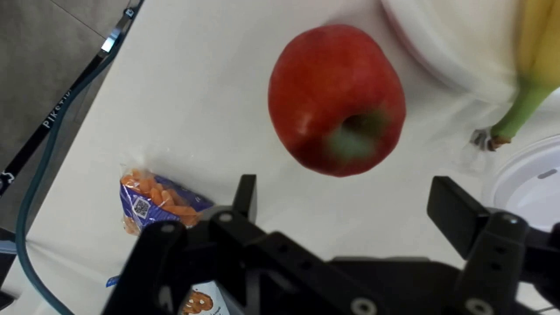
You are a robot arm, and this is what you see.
Q: Say which is nearer to the lens: the banana seen at x=537, y=48 or the white counter seen at x=209, y=88.
A: The banana is in front.
Q: whats closer to the camera the white plate seen at x=454, y=48 or the white slotted lid seen at x=524, y=197
A: The white plate is closest.
Q: What distance separates point x=222, y=83 from the camera? Roughly is fine.
A: 0.21 m or so.
Q: Is the red apple seen at x=334, y=100 more distant from the camera than 0.3 m? Answer yes or no.
A: no
